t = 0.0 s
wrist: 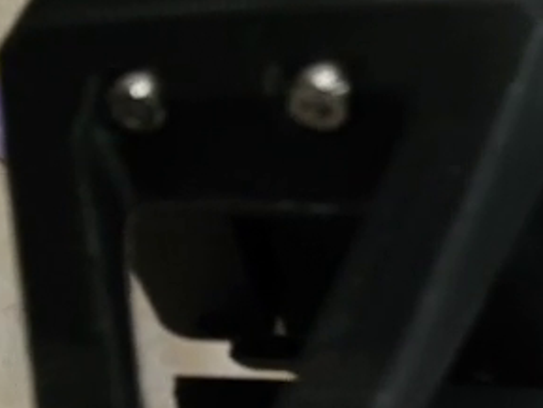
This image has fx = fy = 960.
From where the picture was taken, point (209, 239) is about 5.6 in away.
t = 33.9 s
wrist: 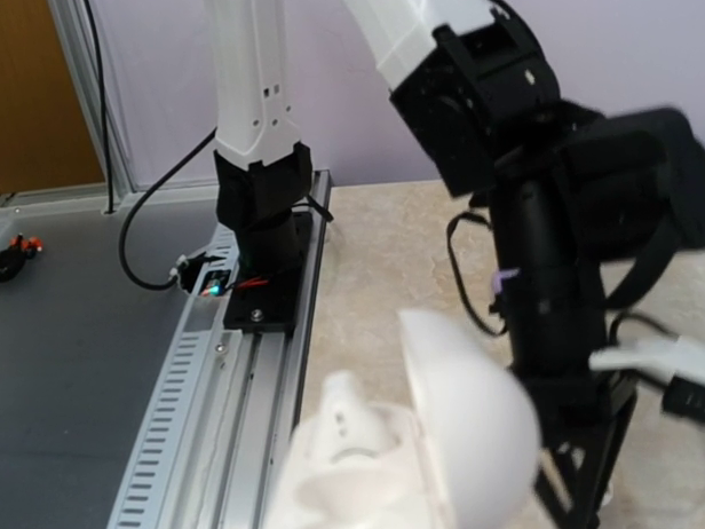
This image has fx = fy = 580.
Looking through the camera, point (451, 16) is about 11.3 in away.
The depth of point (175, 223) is 28.4 in.
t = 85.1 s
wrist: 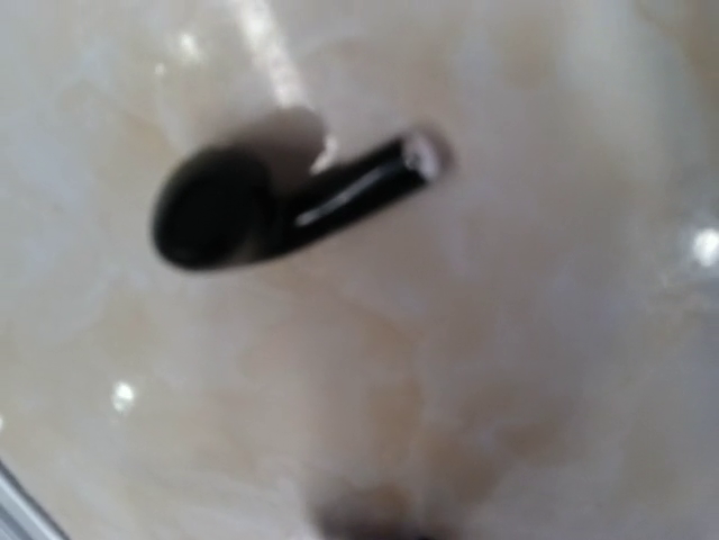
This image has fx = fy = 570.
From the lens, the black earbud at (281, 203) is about 2.6 in away.
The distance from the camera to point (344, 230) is 2.7 in.
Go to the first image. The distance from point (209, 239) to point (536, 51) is 2.5 in.
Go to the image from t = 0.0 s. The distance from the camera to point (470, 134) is 3.6 in.
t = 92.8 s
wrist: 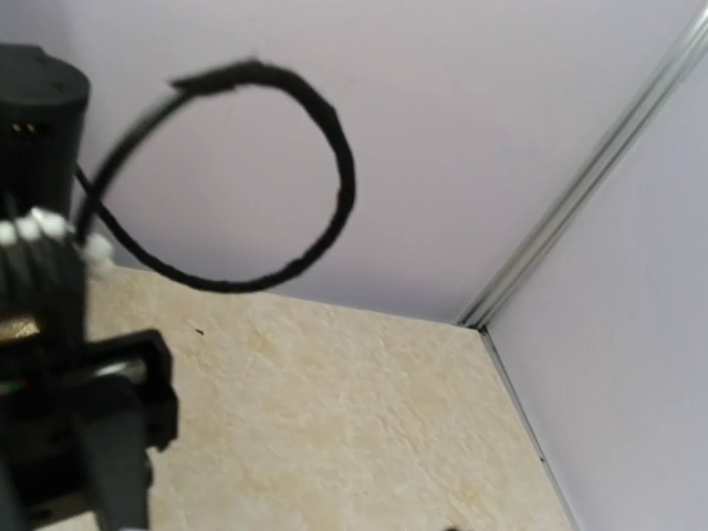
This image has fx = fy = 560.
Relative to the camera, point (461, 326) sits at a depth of 39.0 in.
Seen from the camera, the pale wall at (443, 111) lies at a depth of 27.2 in.
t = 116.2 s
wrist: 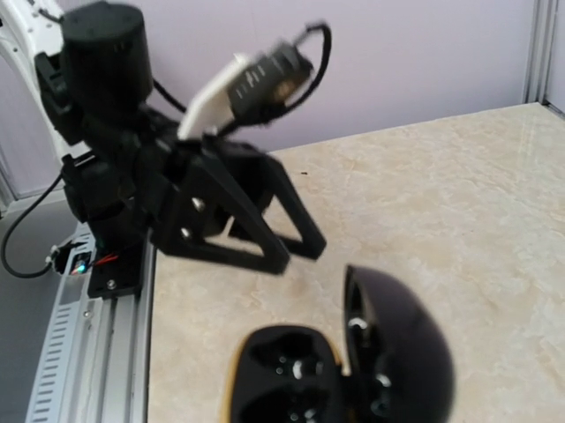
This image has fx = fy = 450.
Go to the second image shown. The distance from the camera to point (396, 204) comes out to 27.8 in.
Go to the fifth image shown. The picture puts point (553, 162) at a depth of 24.3 in.
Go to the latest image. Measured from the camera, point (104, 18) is 11.0 in away.
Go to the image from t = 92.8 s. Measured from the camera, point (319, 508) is 21.7 in away.
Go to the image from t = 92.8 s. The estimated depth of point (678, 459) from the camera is 24.3 in.
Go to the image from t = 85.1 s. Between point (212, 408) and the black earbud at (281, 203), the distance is 1.6 in.
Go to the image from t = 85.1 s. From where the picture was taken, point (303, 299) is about 3.0 in away.
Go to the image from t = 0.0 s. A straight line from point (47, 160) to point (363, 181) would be 1.4 in long.
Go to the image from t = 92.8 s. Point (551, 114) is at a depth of 28.9 in.
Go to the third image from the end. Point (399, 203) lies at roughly 2.6 in from the camera.
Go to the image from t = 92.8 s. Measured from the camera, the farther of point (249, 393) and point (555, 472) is point (555, 472).
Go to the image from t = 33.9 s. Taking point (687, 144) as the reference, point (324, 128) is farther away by 20.5 in.
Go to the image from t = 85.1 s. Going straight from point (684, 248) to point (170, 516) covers 4.1 in.
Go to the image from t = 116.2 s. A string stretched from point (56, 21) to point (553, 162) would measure 26.6 in.
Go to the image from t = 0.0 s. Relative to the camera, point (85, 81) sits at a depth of 4.2 in.
